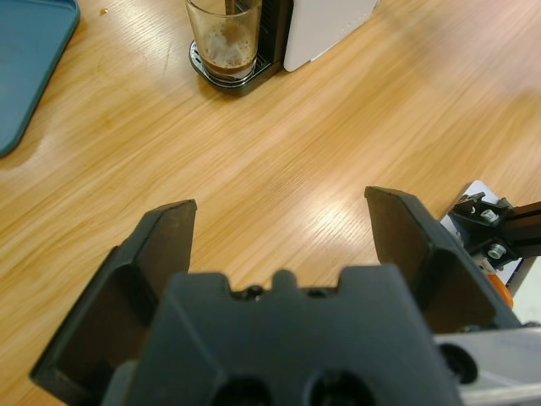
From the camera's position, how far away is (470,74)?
386 mm

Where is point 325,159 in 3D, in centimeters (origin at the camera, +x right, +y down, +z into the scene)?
(6.2, -7.6, 32.1)

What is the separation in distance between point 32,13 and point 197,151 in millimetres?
295

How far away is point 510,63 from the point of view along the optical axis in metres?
0.406

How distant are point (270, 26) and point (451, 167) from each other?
0.292 metres

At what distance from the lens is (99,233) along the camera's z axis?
0.266m

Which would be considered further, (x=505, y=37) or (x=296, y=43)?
(x=505, y=37)

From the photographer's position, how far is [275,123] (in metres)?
0.322

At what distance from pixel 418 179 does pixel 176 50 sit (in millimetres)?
360

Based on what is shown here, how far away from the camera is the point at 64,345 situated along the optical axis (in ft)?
0.176

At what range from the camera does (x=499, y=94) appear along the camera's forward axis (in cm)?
38.5

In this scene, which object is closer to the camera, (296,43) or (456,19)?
(296,43)

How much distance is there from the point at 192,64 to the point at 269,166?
0.154m

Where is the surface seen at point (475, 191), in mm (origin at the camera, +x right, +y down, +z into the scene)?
(267, -37, 334)

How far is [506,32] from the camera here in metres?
0.422

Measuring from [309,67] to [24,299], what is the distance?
1.406 feet

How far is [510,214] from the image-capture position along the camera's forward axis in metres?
0.285

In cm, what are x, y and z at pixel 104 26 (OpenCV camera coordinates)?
(-22.4, -25.1, 31.8)

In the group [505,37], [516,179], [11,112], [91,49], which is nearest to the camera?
[11,112]

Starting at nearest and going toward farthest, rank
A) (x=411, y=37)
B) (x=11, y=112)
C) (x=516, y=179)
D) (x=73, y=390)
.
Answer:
1. (x=73, y=390)
2. (x=11, y=112)
3. (x=516, y=179)
4. (x=411, y=37)

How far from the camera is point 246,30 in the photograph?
9.41 inches

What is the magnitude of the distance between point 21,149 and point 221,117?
8.91 inches

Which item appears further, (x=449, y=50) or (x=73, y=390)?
(x=449, y=50)
